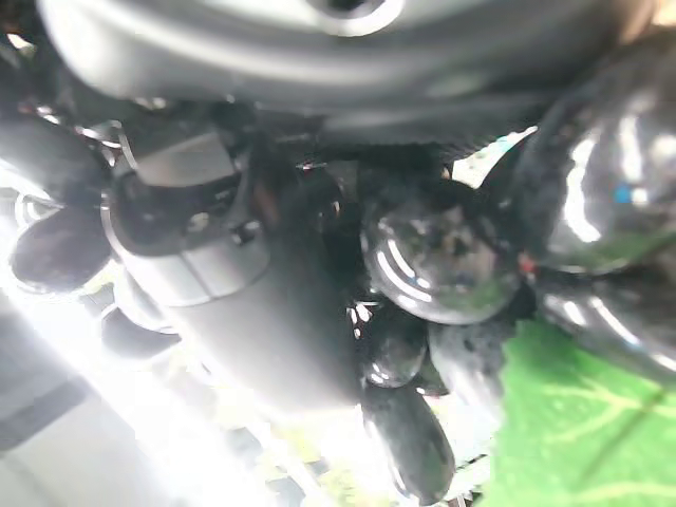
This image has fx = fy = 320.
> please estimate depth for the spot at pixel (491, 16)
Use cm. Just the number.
4.0
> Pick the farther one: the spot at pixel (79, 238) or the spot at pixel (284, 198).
spot at pixel (79, 238)
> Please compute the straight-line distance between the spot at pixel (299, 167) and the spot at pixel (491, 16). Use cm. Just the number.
5.1
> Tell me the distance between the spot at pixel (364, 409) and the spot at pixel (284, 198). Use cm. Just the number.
6.8
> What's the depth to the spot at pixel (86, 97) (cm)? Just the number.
5.6
